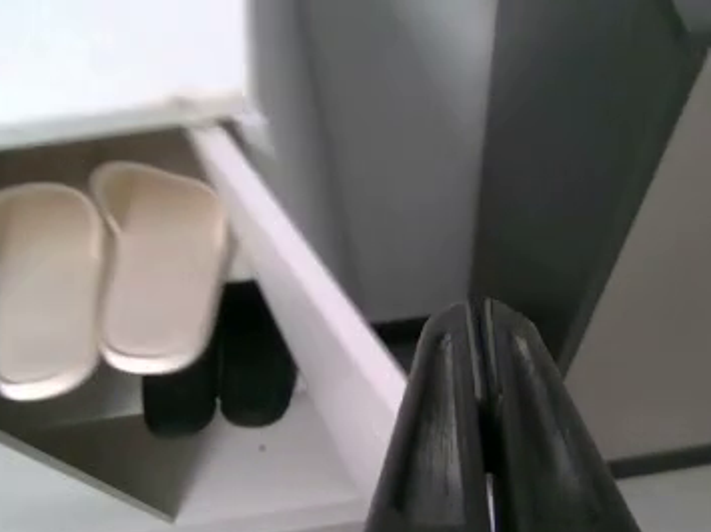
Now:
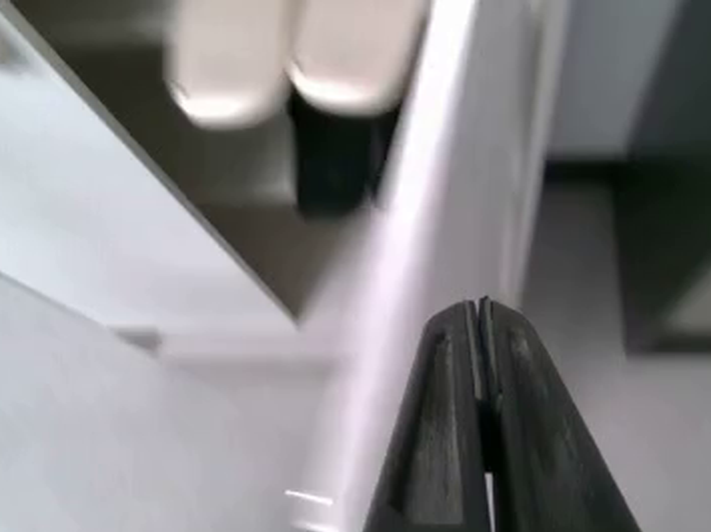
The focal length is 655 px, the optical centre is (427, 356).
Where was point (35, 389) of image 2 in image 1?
out of view
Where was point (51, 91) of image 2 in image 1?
out of view
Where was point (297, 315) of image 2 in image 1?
[168, 511]
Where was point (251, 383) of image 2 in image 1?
out of view
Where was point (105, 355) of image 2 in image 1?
out of view
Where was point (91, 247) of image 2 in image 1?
out of view
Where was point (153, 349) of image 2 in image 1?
out of view
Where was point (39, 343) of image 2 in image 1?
out of view
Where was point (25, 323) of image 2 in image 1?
out of view
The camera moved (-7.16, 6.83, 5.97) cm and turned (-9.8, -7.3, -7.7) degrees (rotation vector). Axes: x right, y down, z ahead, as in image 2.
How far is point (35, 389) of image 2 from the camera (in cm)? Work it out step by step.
Same point in image 1: out of view, so can't triangulate
Depth ~ 107.5 cm
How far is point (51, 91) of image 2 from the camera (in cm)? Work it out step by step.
Same point in image 1: out of view, so can't triangulate
Depth ~ 38.4 cm
